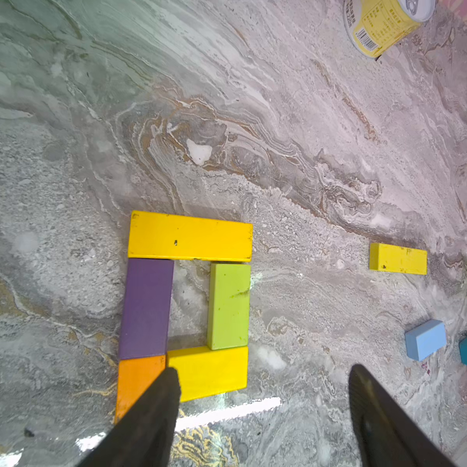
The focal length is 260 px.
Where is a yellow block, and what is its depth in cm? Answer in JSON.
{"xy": [165, 236], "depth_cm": 18.3}
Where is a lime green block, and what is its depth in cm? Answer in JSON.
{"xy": [230, 276], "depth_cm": 20.5}
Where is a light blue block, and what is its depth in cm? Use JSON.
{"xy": [427, 337], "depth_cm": 32.1}
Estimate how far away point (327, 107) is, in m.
0.285
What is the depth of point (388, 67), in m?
0.340
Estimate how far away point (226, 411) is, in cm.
21.2
